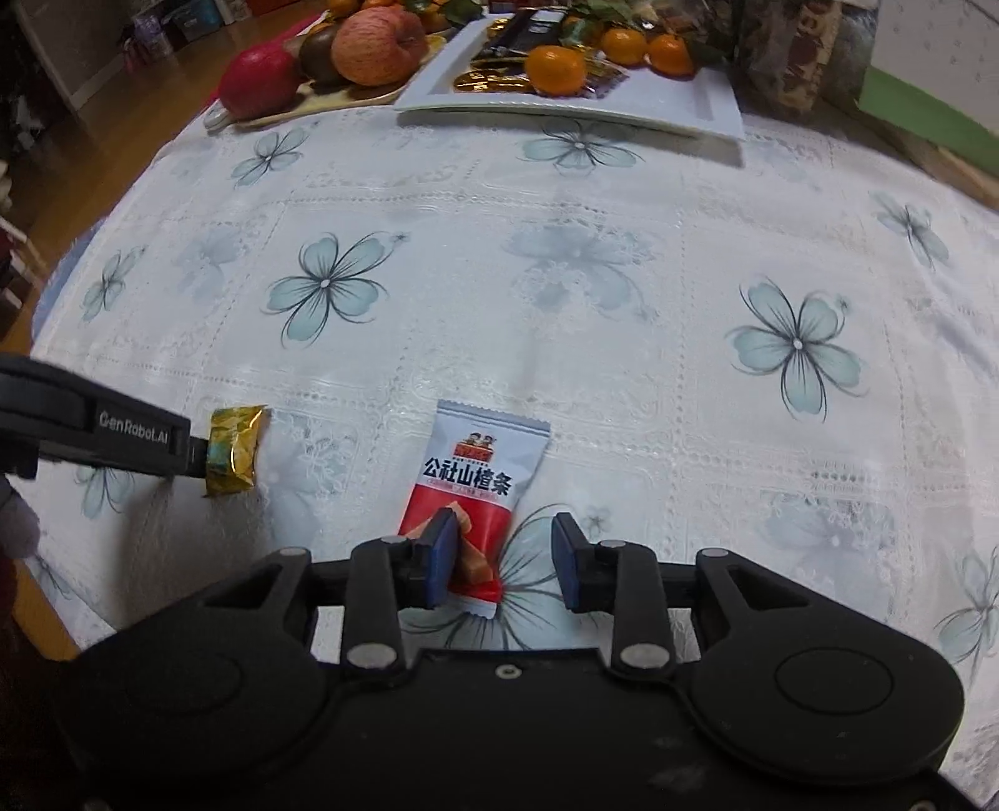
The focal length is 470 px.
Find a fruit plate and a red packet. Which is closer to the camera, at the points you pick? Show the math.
Fruit plate: pixel (695, 105), depth ≈ 27.6 cm
Red packet: pixel (480, 463), depth ≈ 18.3 cm
Comparison: 18.3 < 27.6
Answer: red packet
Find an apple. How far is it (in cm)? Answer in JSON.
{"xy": [379, 46], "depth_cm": 27.5}
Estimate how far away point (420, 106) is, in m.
0.28
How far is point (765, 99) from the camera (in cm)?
27.2
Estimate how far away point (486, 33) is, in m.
0.34
